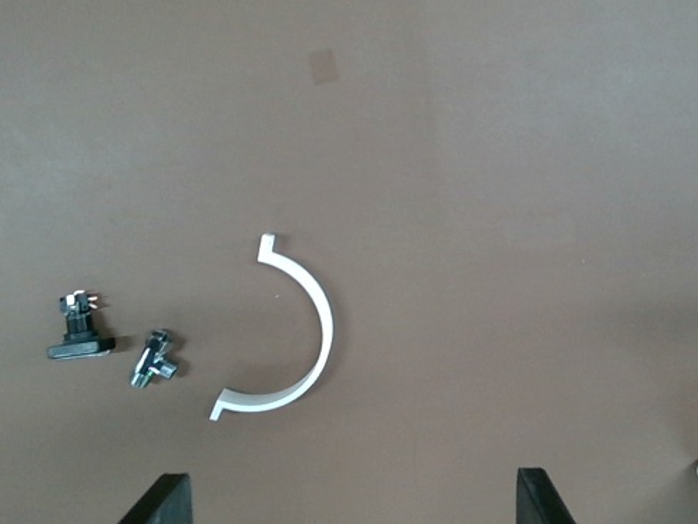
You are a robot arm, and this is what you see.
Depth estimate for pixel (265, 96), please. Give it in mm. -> 528
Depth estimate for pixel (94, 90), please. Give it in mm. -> 538
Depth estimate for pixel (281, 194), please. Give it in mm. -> 540
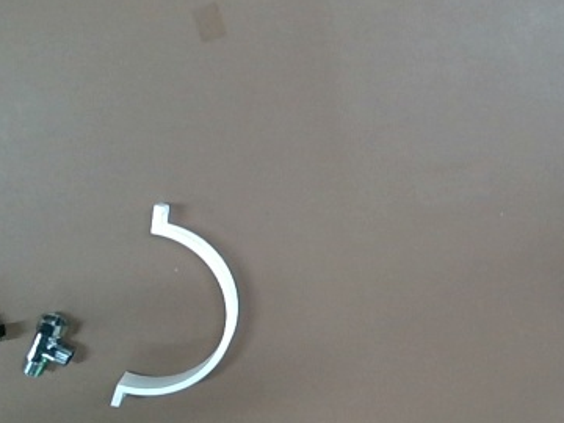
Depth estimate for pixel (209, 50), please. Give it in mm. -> 551
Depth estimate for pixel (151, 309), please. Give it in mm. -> 582
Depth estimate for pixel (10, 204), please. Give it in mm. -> 581
